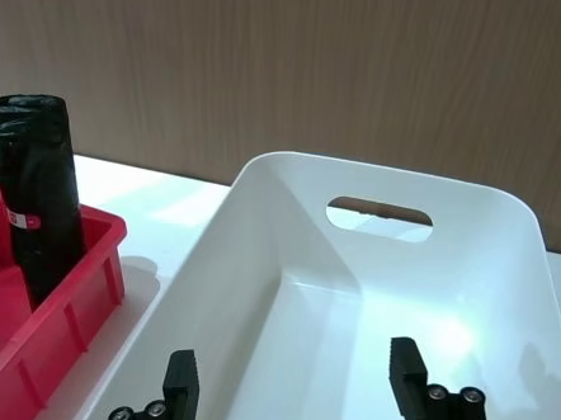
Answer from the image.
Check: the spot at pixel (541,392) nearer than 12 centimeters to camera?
no

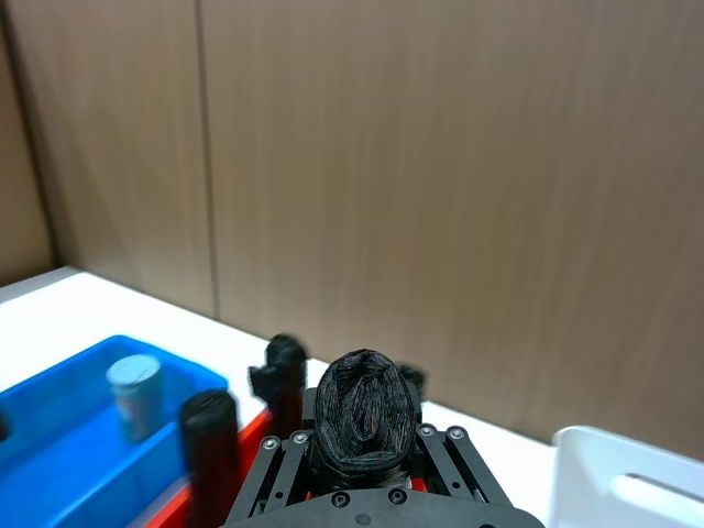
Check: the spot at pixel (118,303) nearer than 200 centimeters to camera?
yes

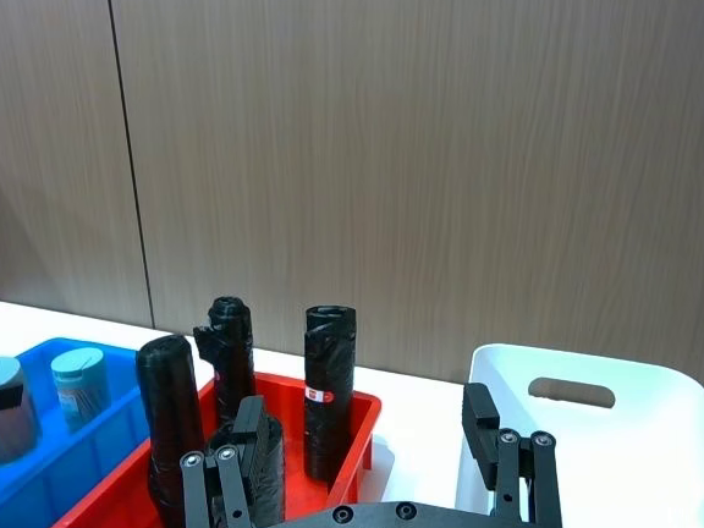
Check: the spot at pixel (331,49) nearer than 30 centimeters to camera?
no

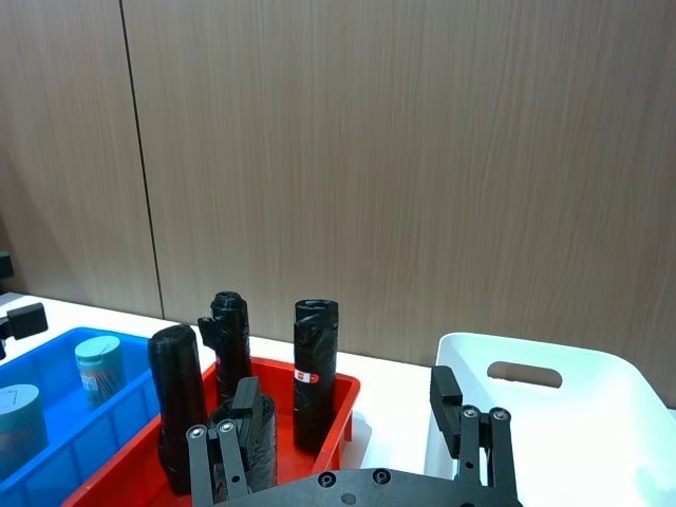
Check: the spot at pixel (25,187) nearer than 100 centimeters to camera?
yes

